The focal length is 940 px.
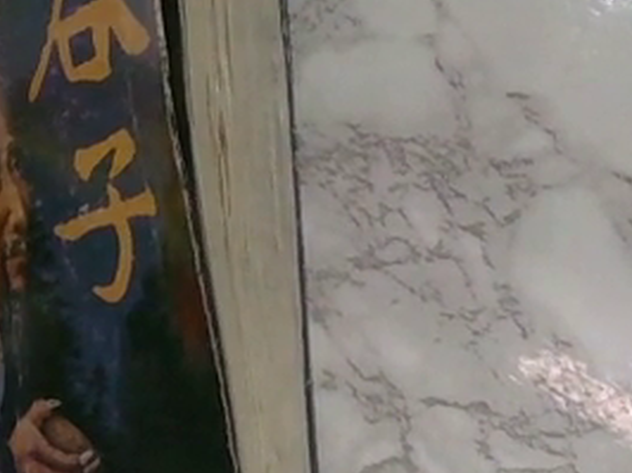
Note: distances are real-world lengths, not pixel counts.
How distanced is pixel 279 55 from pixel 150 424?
7.5 cm

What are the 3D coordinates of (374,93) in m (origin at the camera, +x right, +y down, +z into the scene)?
(0.010, -0.025, 0.163)

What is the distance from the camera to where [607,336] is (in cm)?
13.5

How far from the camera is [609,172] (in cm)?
13.3

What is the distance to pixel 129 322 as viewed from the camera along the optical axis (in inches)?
7.44

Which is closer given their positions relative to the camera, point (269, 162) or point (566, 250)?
point (566, 250)

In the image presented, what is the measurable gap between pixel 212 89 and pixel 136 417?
68 millimetres

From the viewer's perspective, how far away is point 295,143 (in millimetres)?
177

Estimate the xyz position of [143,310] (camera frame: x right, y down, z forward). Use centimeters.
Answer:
(-3.2, 1.4, 18.5)

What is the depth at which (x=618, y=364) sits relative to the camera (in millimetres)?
134

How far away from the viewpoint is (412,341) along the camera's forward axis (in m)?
0.162

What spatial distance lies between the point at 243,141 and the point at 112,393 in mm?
62

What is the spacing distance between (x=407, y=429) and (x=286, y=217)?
45mm

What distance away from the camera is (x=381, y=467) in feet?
0.556

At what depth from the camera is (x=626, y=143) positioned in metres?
0.130

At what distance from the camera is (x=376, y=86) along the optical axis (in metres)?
0.162

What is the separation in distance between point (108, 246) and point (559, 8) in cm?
10.1

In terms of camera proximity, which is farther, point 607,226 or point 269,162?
point 269,162

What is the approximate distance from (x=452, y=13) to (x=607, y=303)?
53 millimetres

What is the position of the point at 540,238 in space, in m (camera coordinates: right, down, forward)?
(0.035, 0.000, 0.142)
